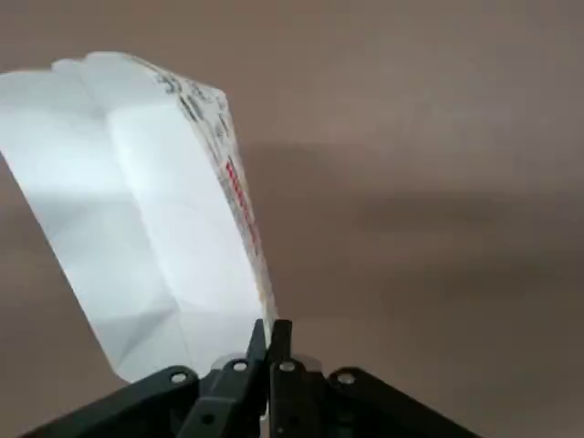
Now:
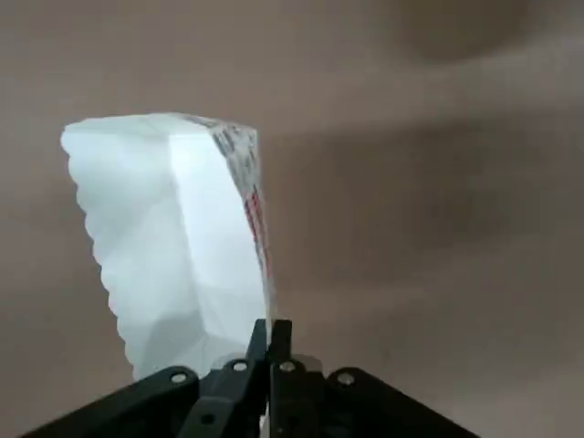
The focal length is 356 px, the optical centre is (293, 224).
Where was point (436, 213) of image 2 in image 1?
[335, 257]
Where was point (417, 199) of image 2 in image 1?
[317, 242]
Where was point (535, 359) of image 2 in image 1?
hidden
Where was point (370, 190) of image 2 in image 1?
[270, 227]
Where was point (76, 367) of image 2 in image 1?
out of view
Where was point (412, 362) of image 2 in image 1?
hidden
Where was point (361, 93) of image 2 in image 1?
[269, 131]
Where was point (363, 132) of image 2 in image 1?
[268, 169]
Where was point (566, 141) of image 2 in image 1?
[458, 203]
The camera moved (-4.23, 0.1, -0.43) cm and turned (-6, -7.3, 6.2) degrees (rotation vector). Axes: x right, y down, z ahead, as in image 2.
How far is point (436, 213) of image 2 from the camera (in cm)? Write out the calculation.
In image 1: (335, 257)
Lens distortion: small
Corrected for the turn = (335, 257) rotated by (6, 7.3, -6.2) degrees = (383, 213)
Shift in x = 383 - 436 = -53 px
Pixels from centre = 383 - 293 = 90 px
Depth = (focal length × move right - pixels from centre × move ahead) / shift = (356 × (-4.23) - 90 × (-0.43)) / (-53) = (-1505.88 - (-38.7)) / (-53) = -1467.18 / (-53) = 27.7 cm
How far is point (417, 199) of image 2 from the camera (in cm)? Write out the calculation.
In image 1: (317, 242)
Lens distortion: small
Corrected for the turn = (317, 242) rotated by (6, 7.3, -6.2) degrees = (363, 199)
Shift in x = 363 - 417 = -54 px
Pixels from centre = 363 - 293 = 70 px
Depth = (focal length × move right - pixels from centre × move ahead) / shift = (356 × (-4.23) - 70 × (-0.43)) / (-54) = (-1505.88 - (-30.1)) / (-54) = -1475.78 / (-54) = 27.3 cm
